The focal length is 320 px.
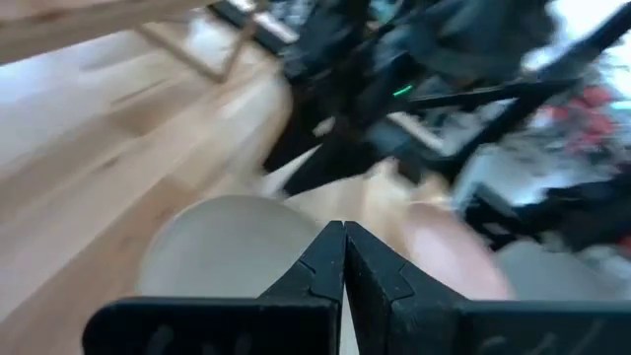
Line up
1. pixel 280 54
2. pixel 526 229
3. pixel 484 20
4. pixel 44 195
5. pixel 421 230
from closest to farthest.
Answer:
pixel 484 20, pixel 44 195, pixel 421 230, pixel 280 54, pixel 526 229

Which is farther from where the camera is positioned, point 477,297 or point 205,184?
point 477,297

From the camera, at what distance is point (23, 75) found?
29.5 cm

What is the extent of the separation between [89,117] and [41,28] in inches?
8.41

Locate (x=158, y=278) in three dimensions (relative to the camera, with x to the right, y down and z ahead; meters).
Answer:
(-0.116, 0.072, 0.232)

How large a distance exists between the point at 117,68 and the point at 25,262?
9.85 inches

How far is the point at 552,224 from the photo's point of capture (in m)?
0.70

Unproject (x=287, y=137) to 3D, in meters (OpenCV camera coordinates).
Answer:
(-0.028, -0.040, 0.298)

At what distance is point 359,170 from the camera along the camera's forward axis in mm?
275

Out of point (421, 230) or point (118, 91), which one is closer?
point (118, 91)

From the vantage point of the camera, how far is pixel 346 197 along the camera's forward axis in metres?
0.45

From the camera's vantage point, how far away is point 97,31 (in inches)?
5.90

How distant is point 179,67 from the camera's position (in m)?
0.44

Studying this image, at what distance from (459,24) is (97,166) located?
0.31 m

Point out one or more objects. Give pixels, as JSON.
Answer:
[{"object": "beige plate", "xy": [222, 250]}]

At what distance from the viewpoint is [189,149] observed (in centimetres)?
34.8

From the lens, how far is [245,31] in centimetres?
44.1

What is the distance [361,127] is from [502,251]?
0.69 meters
